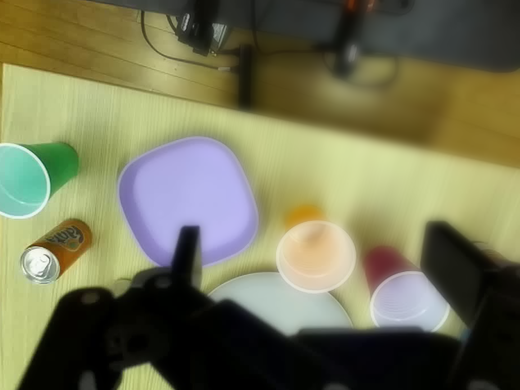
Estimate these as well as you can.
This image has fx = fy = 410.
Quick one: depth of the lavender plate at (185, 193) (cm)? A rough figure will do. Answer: 60 cm
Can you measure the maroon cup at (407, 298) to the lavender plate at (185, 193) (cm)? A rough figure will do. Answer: 33 cm
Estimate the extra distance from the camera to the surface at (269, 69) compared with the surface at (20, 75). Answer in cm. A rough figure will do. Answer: 70 cm
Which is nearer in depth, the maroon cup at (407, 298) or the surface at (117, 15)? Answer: the maroon cup at (407, 298)
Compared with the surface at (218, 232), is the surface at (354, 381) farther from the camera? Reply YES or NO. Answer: NO
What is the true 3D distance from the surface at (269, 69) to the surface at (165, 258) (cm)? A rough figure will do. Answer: 82 cm
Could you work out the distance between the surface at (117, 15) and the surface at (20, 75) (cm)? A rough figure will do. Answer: 75 cm
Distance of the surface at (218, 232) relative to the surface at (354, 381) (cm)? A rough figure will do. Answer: 54 cm
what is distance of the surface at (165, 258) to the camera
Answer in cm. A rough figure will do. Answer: 61 cm
